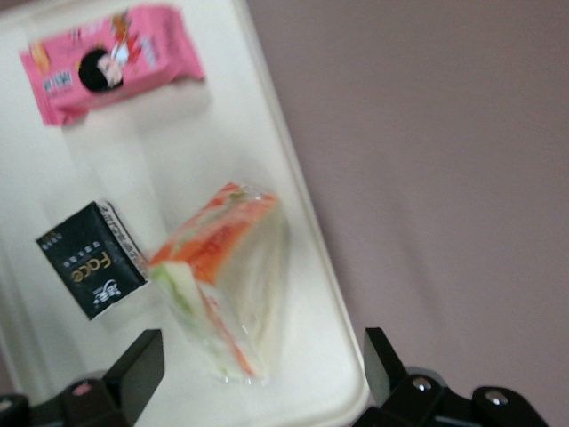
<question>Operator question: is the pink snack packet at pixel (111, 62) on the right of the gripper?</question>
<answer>nope</answer>
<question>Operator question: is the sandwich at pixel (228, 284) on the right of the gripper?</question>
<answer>nope</answer>
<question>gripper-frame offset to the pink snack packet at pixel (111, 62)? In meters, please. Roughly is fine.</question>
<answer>0.11 meters left, 0.15 meters up, 0.10 meters forward</answer>
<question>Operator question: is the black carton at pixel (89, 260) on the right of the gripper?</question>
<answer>nope</answer>
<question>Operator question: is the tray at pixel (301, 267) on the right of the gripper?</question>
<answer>yep</answer>
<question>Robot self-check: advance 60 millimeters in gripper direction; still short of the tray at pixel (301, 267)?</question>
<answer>yep</answer>
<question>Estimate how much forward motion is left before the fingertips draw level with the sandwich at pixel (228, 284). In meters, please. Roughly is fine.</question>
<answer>0.03 meters</answer>
